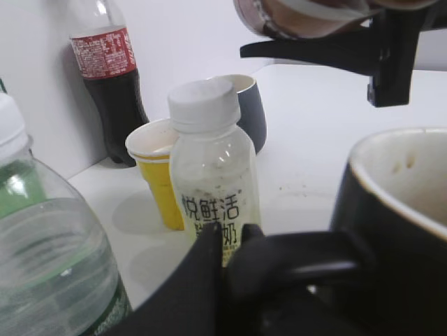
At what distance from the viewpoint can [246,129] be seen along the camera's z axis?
0.387 m

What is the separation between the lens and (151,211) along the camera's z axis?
33.8cm

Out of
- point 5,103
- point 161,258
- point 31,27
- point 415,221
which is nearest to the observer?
point 415,221

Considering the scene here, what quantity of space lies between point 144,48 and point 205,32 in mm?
146

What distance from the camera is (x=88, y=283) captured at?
14.3 cm

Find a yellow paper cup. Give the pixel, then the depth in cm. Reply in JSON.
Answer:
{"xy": [157, 172], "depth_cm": 27.5}

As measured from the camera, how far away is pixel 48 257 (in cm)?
13.3

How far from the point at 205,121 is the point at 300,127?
0.305m

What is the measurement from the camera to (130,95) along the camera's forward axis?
40.9cm

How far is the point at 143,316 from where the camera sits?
6.6 cm

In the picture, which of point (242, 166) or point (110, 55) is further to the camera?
point (110, 55)

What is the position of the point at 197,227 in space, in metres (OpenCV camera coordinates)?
(-0.016, 0.043, 0.208)

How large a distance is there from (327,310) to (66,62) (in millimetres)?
409

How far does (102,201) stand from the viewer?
0.370 m

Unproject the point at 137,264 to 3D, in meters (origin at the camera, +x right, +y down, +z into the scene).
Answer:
(-0.069, 0.087, 0.278)

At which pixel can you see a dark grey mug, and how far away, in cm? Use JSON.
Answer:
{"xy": [250, 111], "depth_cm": 38.6}

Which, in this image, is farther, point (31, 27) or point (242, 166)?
point (31, 27)

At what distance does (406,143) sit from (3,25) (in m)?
0.378

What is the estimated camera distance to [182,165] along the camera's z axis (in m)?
0.197
